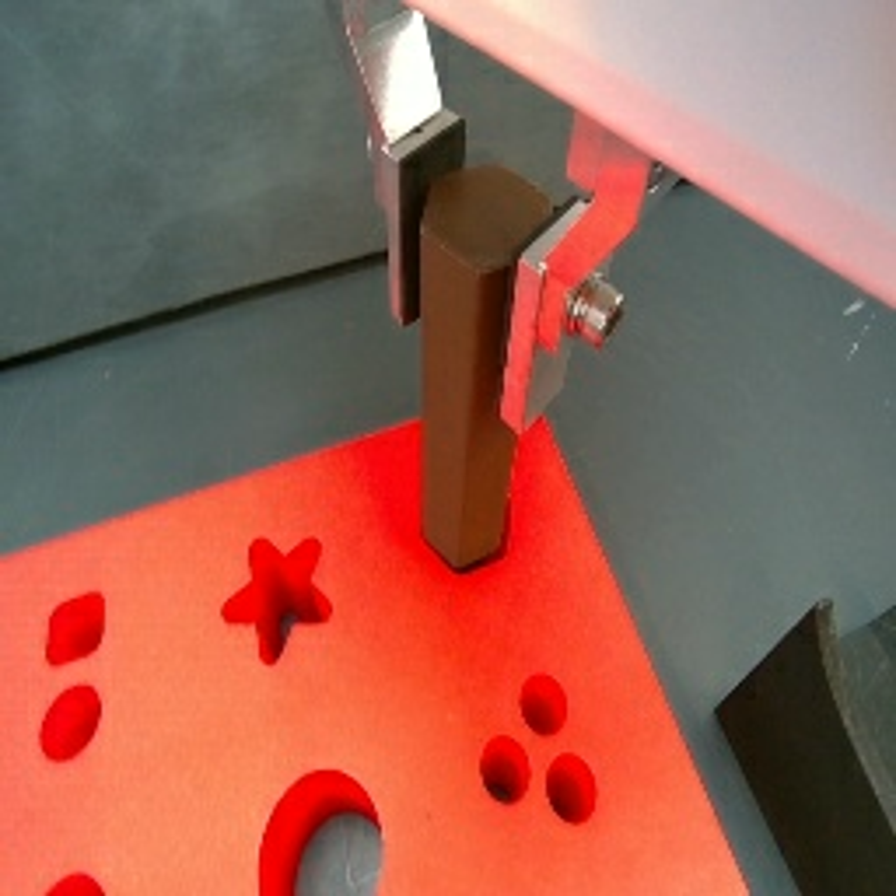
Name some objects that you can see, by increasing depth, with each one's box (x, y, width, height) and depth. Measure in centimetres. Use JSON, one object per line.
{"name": "black curved block", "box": [718, 602, 178, 294], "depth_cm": 17.4}
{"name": "red shape sorting board", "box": [0, 424, 746, 472], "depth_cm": 17.6}

